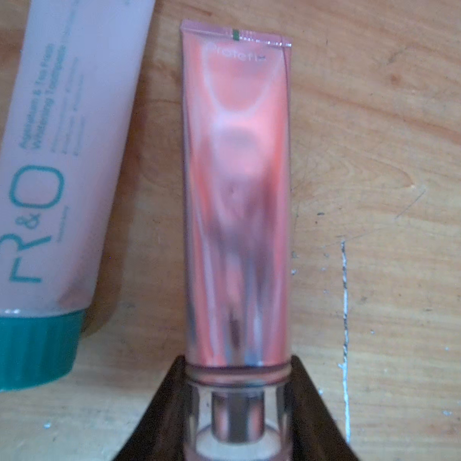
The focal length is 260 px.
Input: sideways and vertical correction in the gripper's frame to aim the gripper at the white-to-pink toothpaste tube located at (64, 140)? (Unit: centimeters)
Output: 6.0cm left / 7.2cm up.
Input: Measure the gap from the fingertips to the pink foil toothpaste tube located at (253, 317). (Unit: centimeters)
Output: Approximately 2.0cm.
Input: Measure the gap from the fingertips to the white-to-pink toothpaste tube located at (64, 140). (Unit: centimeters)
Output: Approximately 9.9cm.
